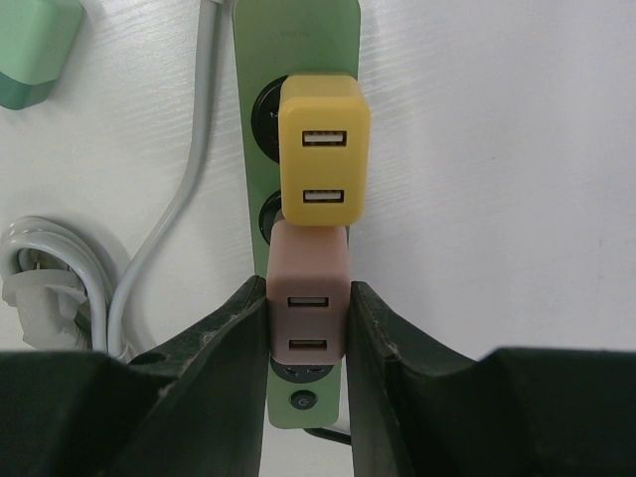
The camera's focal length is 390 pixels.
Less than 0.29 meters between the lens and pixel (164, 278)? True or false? True
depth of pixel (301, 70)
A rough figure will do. Approx. 0.14 meters
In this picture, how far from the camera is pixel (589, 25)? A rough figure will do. Approx. 0.17 meters
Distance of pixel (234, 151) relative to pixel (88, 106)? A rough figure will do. Approx. 0.07 meters
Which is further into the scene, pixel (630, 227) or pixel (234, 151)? Pixel (630, 227)
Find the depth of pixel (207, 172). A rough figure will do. Approx. 0.19 meters
